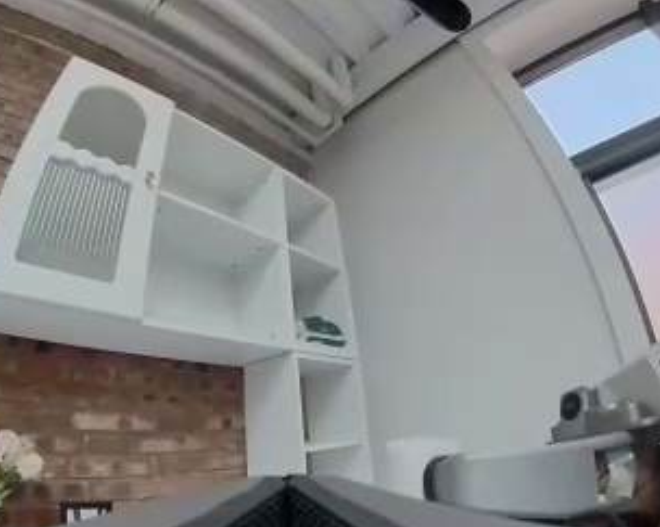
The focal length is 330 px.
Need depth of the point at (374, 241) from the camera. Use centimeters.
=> about 163.3 centimeters
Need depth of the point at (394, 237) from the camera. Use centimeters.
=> about 157.0 centimeters
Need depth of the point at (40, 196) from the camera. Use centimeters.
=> about 49.3 centimeters
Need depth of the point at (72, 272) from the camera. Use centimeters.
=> about 49.4 centimeters
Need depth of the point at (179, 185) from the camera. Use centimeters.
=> about 112.7 centimeters
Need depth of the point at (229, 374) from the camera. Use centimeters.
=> about 104.6 centimeters
